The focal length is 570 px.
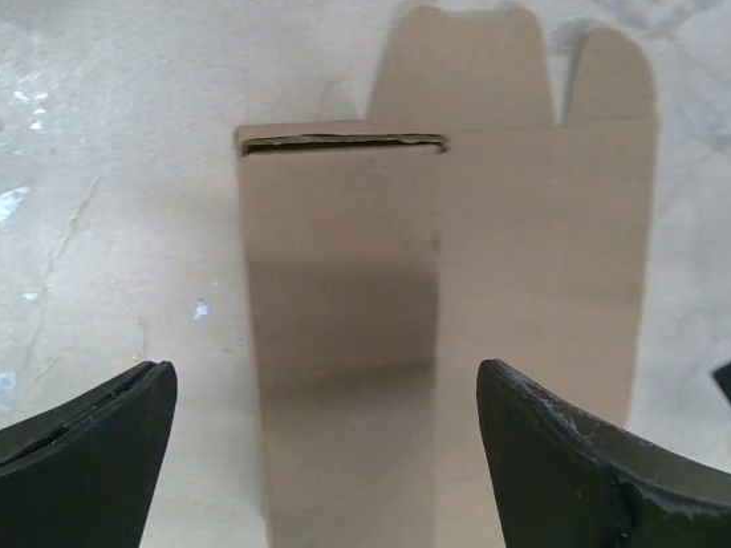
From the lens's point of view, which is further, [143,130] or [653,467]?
[143,130]

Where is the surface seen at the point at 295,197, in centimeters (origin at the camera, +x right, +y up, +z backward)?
(-1.9, 2.1, -15.5)

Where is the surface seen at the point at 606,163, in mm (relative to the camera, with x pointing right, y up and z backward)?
(110, 50, -263)

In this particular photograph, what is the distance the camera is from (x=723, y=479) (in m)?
0.07

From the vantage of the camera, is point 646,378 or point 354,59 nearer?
point 354,59

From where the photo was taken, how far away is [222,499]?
0.26 meters

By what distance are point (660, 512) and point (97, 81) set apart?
0.21 m

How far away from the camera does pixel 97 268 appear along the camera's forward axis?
219mm

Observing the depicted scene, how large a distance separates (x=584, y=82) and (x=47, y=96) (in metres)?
0.22

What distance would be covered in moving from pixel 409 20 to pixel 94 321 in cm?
17.2

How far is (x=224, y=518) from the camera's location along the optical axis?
0.857 ft

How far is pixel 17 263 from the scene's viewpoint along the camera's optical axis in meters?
0.21

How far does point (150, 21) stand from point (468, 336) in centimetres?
18.5

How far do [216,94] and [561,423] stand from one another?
0.17 meters

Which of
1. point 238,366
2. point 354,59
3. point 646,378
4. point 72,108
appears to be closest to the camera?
point 72,108

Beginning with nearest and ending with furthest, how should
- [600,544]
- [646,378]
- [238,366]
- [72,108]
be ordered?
[600,544]
[72,108]
[238,366]
[646,378]

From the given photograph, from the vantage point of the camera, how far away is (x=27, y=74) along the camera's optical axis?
196mm

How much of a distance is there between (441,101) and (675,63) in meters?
0.11

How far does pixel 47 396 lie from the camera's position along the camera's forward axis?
0.23 metres

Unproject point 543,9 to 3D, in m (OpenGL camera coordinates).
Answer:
(0.073, 0.109, -0.237)

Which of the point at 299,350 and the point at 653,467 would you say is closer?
the point at 653,467

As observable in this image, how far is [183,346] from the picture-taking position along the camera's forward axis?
236 millimetres

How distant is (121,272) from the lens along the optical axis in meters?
0.22
